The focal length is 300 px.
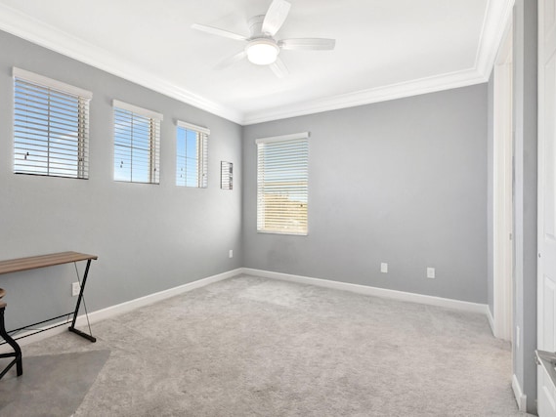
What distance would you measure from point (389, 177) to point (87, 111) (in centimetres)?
355

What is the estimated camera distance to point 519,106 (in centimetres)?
185

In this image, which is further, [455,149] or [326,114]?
[326,114]

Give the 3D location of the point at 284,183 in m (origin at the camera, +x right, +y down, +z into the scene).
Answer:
(0.10, -0.41, 4.84)

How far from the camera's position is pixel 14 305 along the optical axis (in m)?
2.39

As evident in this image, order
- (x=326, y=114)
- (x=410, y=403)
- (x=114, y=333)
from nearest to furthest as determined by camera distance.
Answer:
(x=410, y=403), (x=114, y=333), (x=326, y=114)

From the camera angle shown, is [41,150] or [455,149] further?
[455,149]

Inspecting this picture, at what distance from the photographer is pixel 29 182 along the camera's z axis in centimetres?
249

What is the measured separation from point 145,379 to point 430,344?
7.58 ft

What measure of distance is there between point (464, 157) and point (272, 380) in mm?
3163

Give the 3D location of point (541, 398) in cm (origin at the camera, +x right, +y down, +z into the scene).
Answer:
(130, 94, 155)

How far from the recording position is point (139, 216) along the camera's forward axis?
3.44 metres

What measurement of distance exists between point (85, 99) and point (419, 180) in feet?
12.5

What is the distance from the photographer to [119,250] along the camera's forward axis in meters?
3.23

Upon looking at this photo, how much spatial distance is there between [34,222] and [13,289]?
0.57m

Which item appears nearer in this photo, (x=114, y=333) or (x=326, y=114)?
(x=114, y=333)

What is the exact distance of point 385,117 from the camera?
402cm

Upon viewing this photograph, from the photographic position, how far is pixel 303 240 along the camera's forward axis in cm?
465

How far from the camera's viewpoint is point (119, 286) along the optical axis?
323cm

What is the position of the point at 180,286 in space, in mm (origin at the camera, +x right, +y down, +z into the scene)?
(-1312, 1045, 3980)

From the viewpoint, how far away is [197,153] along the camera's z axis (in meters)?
4.32

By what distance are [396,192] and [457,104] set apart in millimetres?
1199

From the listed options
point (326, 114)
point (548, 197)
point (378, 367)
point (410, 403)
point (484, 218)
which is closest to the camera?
point (548, 197)
